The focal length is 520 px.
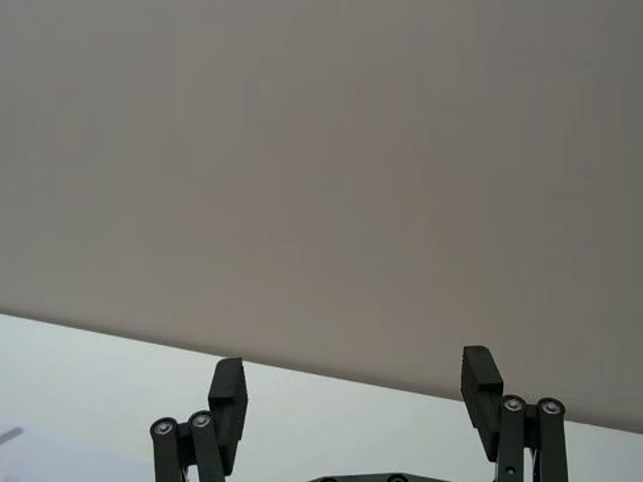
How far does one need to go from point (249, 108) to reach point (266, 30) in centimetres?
5.7

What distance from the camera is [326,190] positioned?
0.39 m

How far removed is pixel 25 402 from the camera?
1.357ft

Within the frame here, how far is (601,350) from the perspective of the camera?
36.2cm

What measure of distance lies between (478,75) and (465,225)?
4.03 inches

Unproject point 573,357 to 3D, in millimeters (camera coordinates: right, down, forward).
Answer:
(184, 85, 371)

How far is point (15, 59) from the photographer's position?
442 millimetres

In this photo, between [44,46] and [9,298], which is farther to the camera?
[9,298]

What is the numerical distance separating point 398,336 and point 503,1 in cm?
25.2

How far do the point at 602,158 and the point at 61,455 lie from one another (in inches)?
16.41

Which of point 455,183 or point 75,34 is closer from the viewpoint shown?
point 455,183

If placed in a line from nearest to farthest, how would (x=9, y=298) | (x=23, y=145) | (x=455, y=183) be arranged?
(x=455, y=183) → (x=23, y=145) → (x=9, y=298)

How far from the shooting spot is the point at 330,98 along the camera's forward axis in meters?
0.36

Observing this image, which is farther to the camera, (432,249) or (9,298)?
(9,298)

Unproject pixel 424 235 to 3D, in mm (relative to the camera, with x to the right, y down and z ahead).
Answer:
(76, -4, 376)

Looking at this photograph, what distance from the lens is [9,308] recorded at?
0.57 metres

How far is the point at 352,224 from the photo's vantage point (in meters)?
0.39

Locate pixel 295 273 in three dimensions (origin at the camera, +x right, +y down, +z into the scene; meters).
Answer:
(-0.021, 0.026, 0.428)

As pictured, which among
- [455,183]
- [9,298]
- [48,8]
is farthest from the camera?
[9,298]

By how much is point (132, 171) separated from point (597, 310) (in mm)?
381

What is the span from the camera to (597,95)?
0.30 m

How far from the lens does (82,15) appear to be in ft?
1.32

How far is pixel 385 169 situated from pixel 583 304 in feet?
0.55
